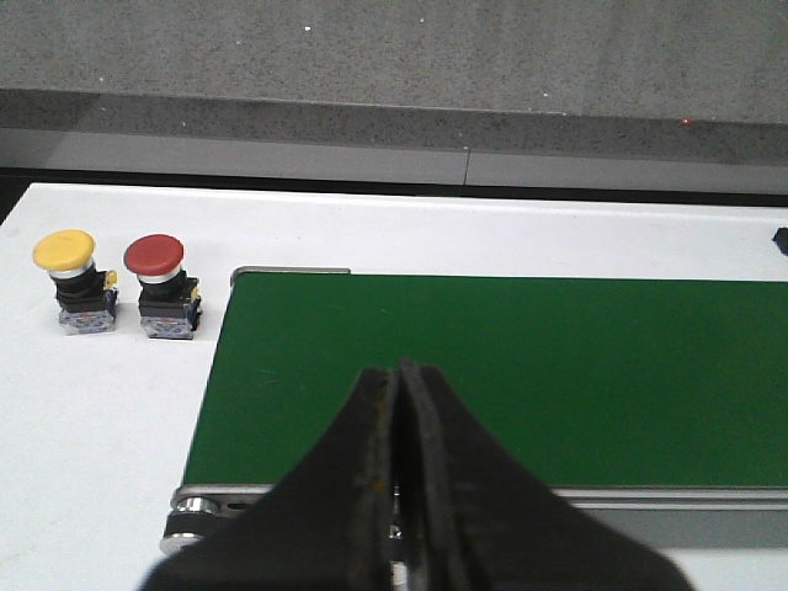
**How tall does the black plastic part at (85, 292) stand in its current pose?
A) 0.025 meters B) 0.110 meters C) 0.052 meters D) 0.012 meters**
C) 0.052 meters

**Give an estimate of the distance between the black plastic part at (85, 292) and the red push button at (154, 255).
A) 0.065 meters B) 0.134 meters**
A) 0.065 meters

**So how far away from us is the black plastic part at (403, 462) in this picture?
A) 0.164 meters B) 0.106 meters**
B) 0.106 meters

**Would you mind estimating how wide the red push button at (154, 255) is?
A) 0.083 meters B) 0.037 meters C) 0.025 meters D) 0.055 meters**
B) 0.037 meters

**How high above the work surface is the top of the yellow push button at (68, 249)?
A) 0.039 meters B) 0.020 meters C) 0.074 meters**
C) 0.074 meters

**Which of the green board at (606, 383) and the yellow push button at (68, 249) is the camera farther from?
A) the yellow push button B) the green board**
A) the yellow push button

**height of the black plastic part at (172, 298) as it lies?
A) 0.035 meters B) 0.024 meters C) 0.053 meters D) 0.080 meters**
C) 0.053 meters

